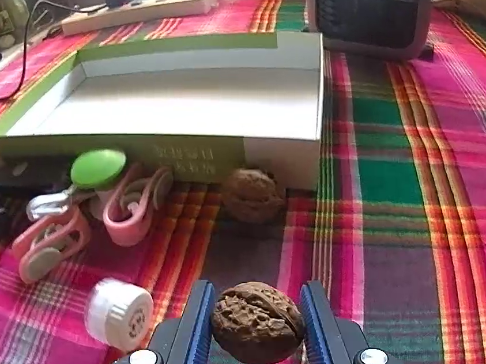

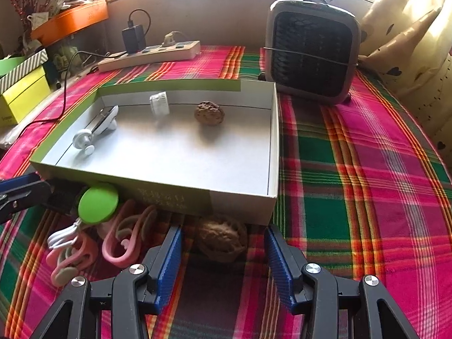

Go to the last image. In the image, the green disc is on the left.
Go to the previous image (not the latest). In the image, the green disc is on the left.
